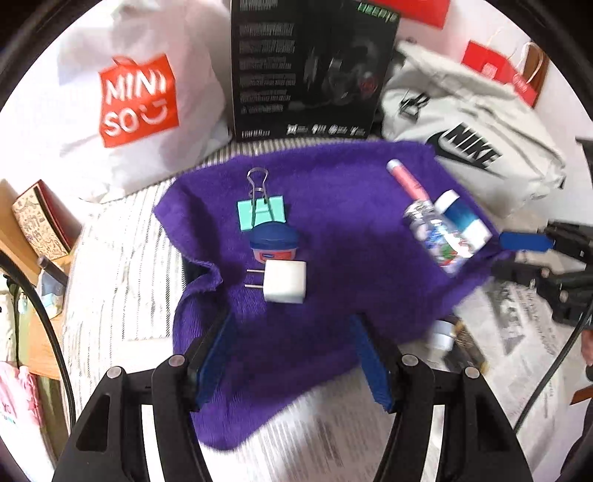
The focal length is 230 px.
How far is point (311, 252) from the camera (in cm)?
19.9
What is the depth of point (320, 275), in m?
0.19
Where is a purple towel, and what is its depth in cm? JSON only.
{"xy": [341, 207], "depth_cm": 23.1}
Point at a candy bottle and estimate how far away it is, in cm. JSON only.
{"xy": [437, 237], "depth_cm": 18.7}
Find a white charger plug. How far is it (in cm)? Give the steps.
Location: (285, 280)
Edges: (274, 302), (276, 260)
Size in pixels = √((276 − 274)² + (302 − 260)²) = 42 px
Actual size ≈ 3.0 cm
Distance = focal length × actual size ÷ size in pixels = 230 × 3.0 ÷ 42 = 16.4 cm
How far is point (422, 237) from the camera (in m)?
0.20
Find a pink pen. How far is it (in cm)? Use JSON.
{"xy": [407, 181], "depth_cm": 25.3}
